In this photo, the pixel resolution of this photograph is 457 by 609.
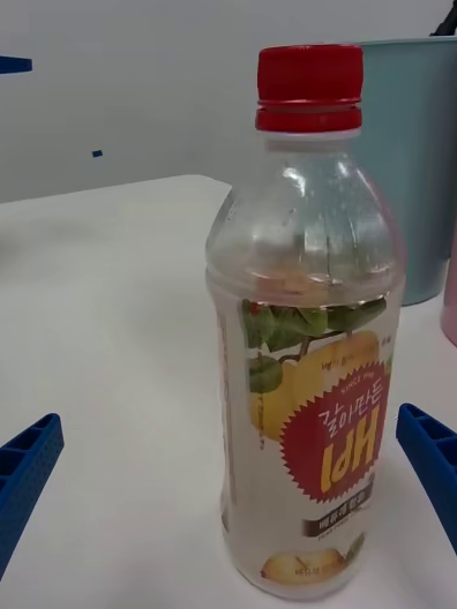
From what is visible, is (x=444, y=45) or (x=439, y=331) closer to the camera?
(x=444, y=45)

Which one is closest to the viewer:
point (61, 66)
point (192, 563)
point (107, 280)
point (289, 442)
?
point (289, 442)

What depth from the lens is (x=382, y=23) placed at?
1.726 metres

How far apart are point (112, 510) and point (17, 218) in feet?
2.077

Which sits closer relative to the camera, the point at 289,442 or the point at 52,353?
the point at 289,442

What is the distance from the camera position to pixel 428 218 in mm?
385

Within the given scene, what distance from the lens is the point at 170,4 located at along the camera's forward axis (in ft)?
4.361

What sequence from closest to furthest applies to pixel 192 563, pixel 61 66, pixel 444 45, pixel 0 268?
pixel 192 563 < pixel 444 45 < pixel 0 268 < pixel 61 66

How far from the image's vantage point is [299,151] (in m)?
0.132

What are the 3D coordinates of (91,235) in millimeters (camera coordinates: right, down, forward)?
(-195, -98, 645)

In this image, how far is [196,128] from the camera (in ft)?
4.997

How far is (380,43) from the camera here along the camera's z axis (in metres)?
0.322

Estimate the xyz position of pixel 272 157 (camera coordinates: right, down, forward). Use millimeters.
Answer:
(13, -45, 137)

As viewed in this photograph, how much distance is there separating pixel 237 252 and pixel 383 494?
173 millimetres

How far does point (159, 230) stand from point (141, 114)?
92.6cm

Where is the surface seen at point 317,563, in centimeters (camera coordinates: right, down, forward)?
(3.6, 10.3, 18.1)

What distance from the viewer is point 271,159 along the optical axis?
13.7 centimetres

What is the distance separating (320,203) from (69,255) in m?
0.501

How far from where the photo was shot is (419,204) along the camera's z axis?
0.377 metres

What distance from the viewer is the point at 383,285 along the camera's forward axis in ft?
0.445

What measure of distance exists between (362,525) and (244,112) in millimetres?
1593

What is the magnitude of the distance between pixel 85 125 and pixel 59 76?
5.76 inches

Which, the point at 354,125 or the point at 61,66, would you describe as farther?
the point at 61,66
